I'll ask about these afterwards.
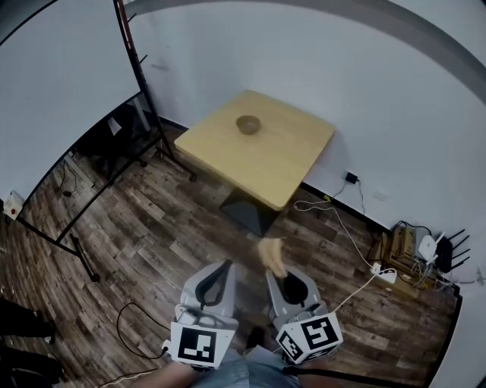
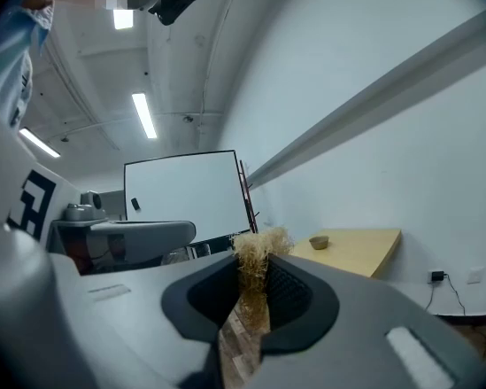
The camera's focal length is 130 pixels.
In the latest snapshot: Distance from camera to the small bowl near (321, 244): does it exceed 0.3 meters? yep
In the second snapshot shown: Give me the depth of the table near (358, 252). about 0.46 meters
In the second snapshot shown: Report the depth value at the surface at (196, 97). about 2.16 meters
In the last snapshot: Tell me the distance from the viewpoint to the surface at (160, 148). about 3.49 meters
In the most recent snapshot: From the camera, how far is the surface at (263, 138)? about 1.29 meters
